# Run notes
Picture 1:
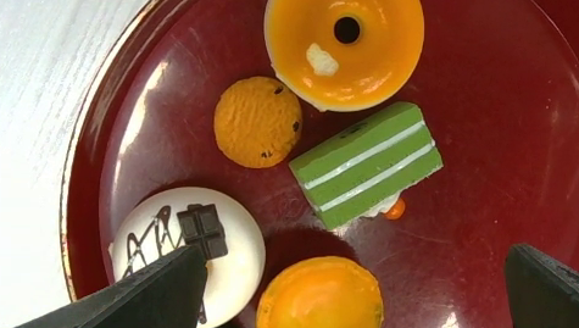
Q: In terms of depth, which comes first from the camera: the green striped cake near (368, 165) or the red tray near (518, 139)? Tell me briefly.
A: I'd say the green striped cake.
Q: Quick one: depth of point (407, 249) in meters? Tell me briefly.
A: The depth is 0.282 m.
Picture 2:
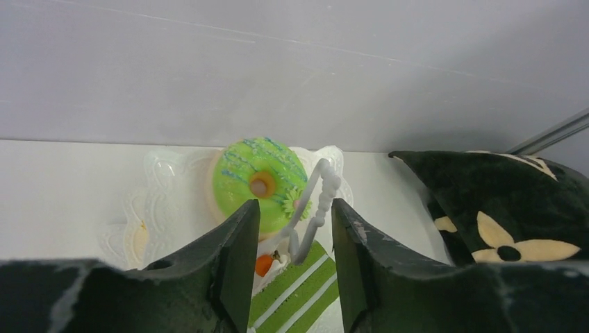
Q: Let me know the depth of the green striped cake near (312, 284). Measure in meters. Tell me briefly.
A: I'd estimate 0.185 m.
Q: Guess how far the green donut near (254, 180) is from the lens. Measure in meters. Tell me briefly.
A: Around 0.195 m.
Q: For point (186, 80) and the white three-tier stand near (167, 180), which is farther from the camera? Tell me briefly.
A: Point (186, 80).
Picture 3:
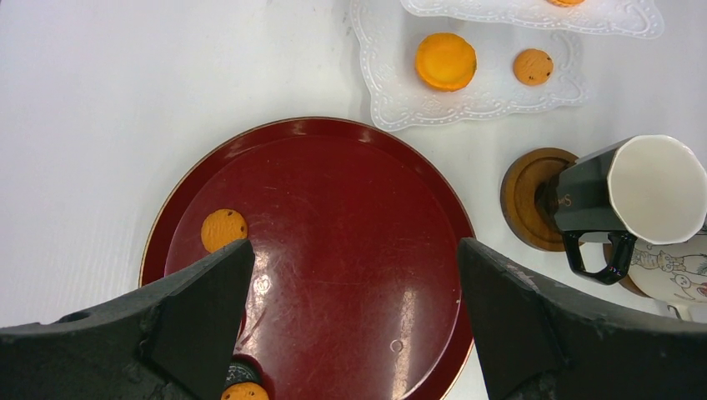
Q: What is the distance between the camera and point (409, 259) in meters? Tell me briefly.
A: Its depth is about 0.352 m.
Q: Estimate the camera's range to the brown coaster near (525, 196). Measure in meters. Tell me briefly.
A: The camera is 0.369 m from the brown coaster near (525, 196).
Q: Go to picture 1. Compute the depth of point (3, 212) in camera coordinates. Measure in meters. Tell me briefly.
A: Close to 0.254 m.
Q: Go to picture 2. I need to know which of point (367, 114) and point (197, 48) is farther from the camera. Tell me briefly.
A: Point (367, 114) sits farther back.
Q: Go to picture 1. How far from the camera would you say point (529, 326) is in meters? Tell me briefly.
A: About 0.120 m from the camera.
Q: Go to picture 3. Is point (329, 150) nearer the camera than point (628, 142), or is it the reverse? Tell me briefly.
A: point (628, 142)
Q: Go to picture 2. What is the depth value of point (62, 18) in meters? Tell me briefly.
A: The camera is 0.274 m from point (62, 18).
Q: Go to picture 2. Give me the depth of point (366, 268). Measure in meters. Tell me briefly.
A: Point (366, 268) sits about 0.075 m away.
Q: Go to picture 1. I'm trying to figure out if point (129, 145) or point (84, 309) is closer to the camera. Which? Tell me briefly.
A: Point (84, 309) is closer.
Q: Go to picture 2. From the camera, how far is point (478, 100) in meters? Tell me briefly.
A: It's about 0.512 m away.
